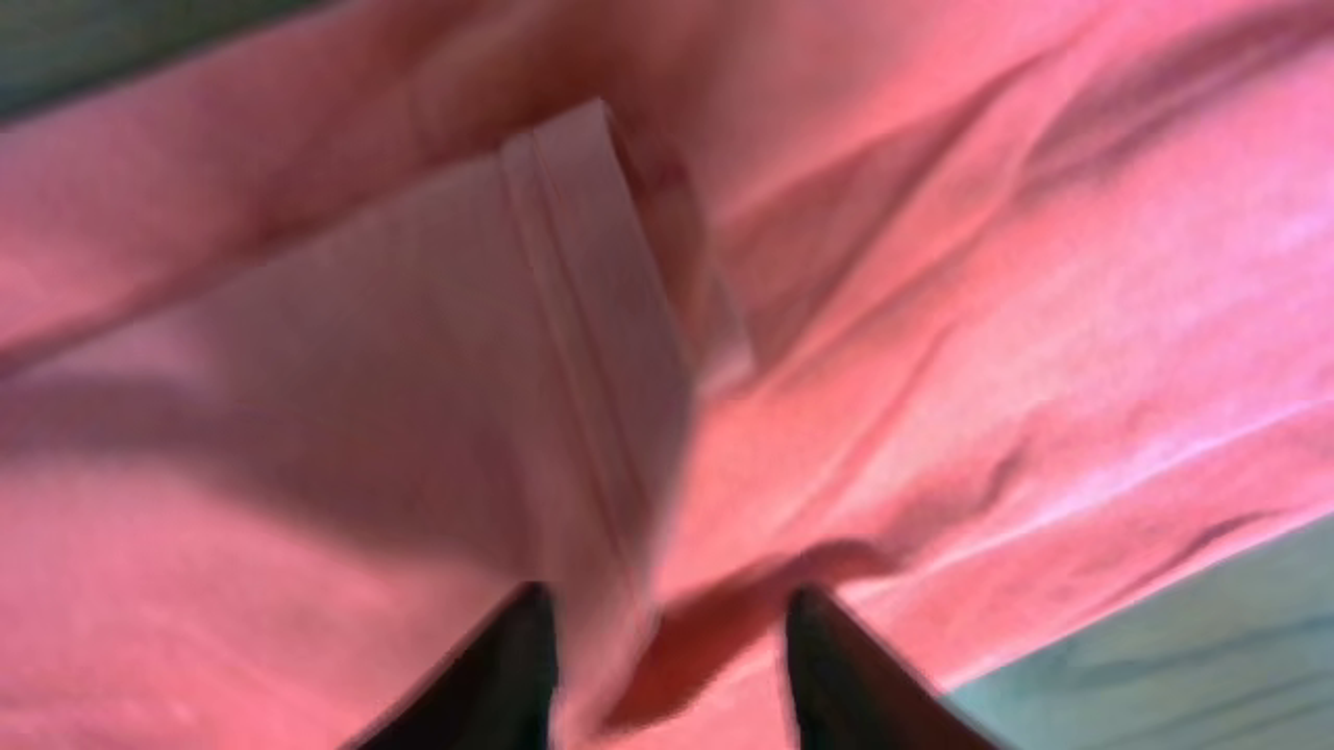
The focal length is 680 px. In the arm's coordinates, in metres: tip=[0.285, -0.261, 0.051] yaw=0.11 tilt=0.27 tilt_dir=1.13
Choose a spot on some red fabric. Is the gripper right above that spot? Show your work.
Red fabric: pixel (1011, 184)
Spot straight below the gripper: (635, 488)
Error right in the image ≈ 0.080 m
Error up in the image ≈ 0.063 m
Image right, in the arm's axes = (cos(yaw), sin(yaw)) = (cos(0.11), sin(0.11)) = (0.994, 0.110)
Image up, in the arm's axes = (-sin(yaw), cos(yaw)) = (-0.110, 0.994)
Move = error right × image right + error up × image up = 0.080 × (0.994, 0.110) + 0.063 × (-0.110, 0.994) = (0.073, 0.071) m
New position = tip + move = (0.285, -0.261) + (0.073, 0.071) = (0.358, -0.190) m
Length of the move = √(0.073² + 0.071²) = 0.102 m
Lined up (within 0.02 m)? 0.102 ≥ 0.02, so no
